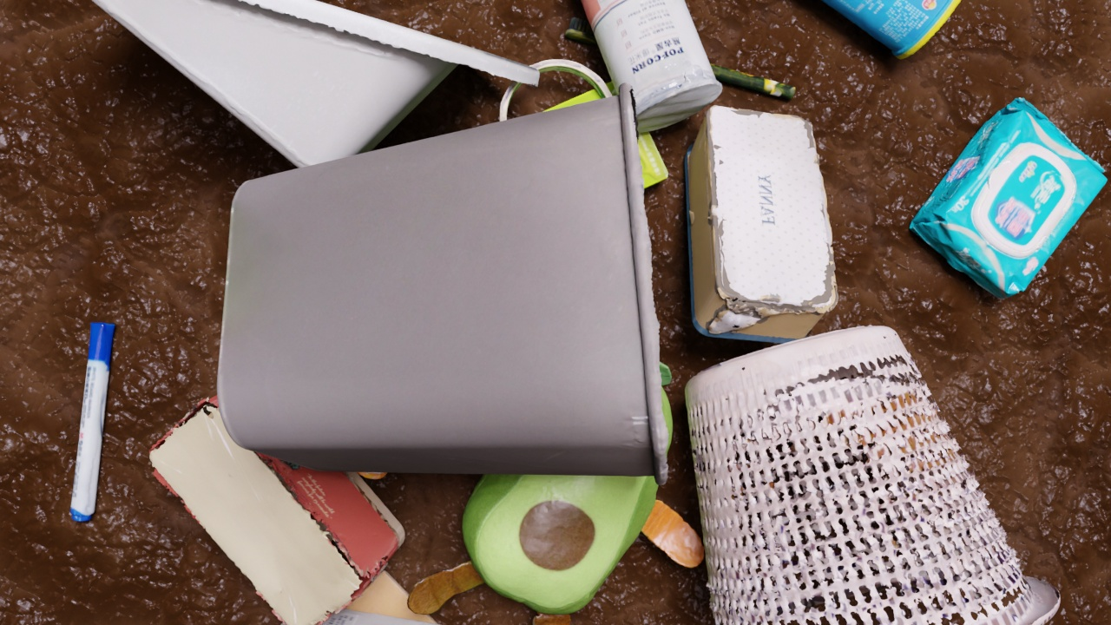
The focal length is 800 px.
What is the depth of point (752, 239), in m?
0.538
